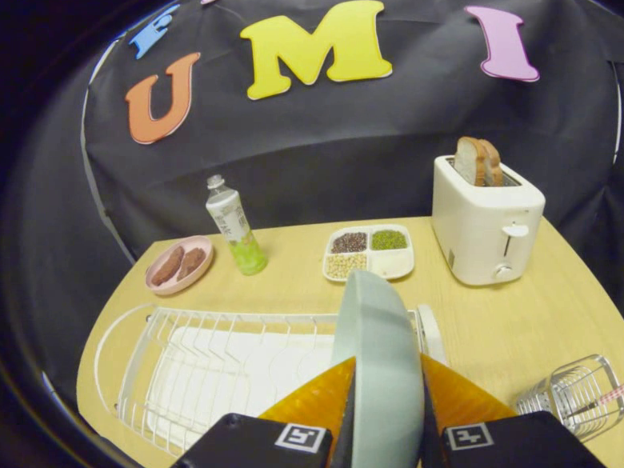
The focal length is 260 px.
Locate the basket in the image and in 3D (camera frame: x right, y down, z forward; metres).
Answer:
(574, 396), at (0.272, 0.210, 0.107)

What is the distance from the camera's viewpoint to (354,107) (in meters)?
0.53

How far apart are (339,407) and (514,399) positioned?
252mm

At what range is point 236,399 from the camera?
10.01 inches

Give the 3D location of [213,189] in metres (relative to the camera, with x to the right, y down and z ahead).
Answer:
(-0.179, -0.091, 0.426)

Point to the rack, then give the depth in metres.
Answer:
(206, 364), 0.315 metres

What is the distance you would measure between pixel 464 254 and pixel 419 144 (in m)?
0.37

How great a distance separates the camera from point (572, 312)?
21.2 centimetres

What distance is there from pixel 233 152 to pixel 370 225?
0.43m

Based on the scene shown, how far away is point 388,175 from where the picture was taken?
0.61 metres

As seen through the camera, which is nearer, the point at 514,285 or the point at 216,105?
the point at 514,285

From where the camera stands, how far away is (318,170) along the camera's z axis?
0.63m

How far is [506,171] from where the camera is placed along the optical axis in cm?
30.9

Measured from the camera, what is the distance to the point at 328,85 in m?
0.51

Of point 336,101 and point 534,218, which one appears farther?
point 336,101

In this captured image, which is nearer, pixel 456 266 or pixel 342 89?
pixel 456 266

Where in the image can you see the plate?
(382, 364)

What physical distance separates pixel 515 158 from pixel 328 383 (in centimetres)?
72.1

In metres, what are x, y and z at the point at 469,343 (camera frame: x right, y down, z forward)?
(0.188, 0.158, 0.249)

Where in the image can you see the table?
[510,340]

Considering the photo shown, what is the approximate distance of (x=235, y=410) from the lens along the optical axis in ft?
0.79
